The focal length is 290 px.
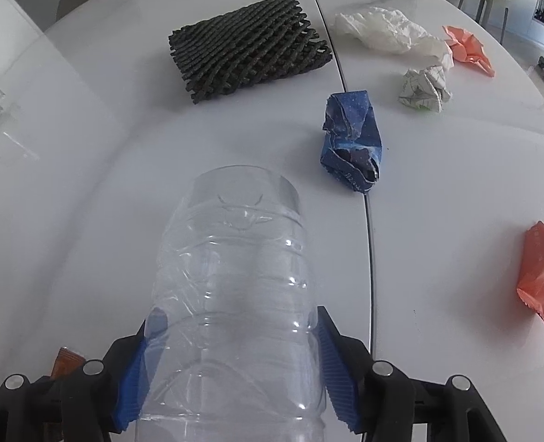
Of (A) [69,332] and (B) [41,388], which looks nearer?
(B) [41,388]

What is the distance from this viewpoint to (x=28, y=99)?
0.300 metres

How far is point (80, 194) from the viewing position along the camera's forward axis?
19.3cm

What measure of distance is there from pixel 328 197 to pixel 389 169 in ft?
0.144

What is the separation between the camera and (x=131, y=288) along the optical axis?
0.157 meters

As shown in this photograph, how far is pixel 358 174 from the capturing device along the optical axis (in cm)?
15.2

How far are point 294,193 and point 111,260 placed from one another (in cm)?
12.5

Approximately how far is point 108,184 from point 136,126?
0.056 meters

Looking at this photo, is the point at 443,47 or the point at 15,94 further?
the point at 15,94

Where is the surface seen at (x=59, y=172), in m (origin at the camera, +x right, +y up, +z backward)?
(-0.195, 0.050, -0.210)

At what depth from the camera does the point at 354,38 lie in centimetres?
21.6

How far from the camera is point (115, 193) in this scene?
18.7cm

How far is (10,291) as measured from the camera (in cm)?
17.1

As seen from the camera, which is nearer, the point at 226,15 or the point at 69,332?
the point at 69,332

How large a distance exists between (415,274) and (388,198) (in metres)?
0.046

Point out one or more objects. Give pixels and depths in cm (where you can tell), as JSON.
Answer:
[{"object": "blue crushed wrapper", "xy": [351, 143], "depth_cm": 15.3}, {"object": "clear plastic bottle", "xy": [238, 330]}, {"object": "white tabletop", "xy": [62, 177], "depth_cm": 20.6}, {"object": "orange-red packet", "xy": [543, 279]}, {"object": "black mesh mat", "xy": [247, 48]}]

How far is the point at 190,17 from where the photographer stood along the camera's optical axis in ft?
0.910

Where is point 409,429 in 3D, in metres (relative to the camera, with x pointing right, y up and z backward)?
(0.036, -0.049, -0.050)
